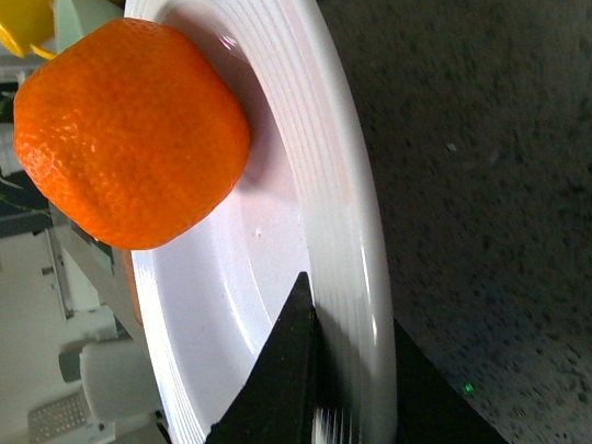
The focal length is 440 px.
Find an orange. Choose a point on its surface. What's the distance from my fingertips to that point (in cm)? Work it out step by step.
Where the fingertips would meet: at (315, 284), depth ≈ 10.0 cm
Orange: at (133, 132), depth ≈ 12.4 cm
Ahead = object depth - fingertip depth = 12.4 - 10.0 = 2.4 cm
Right of the fingertips ≈ -5.0 cm
Down from the fingertips ≈ -3.8 cm
Straight-line distance = √(ahead² + right² + down²) = √(2.4² + (-5.0)² + (-3.8)²) = 6.7 cm
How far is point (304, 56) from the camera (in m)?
0.071
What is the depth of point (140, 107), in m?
0.126
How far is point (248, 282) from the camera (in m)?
0.190
